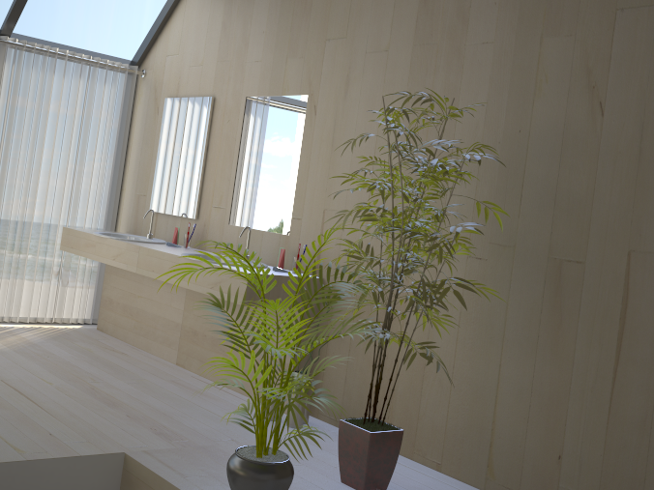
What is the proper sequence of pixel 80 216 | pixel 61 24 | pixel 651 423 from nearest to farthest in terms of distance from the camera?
pixel 651 423, pixel 80 216, pixel 61 24

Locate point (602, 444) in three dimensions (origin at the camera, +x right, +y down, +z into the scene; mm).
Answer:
(1109, 799, 3593)

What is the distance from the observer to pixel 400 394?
4.43 meters

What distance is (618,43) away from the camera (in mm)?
3634

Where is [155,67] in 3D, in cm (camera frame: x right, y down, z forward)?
(-136, -140, 662)

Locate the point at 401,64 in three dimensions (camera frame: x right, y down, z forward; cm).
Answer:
(40, -98, 459)

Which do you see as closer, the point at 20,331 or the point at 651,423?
the point at 651,423

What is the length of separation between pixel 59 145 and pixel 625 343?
4.43m

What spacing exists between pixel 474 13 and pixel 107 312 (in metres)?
3.76

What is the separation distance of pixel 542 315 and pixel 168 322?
290 cm

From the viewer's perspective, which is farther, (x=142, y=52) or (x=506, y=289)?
(x=142, y=52)

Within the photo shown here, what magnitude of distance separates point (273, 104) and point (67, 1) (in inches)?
473

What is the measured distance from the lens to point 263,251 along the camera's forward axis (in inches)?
212

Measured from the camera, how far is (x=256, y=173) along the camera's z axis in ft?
18.1

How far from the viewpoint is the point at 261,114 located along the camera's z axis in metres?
5.52

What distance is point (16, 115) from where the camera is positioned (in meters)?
6.16

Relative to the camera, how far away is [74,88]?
252 inches

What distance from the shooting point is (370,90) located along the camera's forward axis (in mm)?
4760

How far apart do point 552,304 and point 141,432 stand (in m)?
1.99

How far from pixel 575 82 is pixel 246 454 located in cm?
211

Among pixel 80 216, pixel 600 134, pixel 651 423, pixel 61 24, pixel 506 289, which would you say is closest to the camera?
pixel 651 423

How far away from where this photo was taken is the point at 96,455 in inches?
145

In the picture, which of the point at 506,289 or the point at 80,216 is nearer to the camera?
the point at 506,289
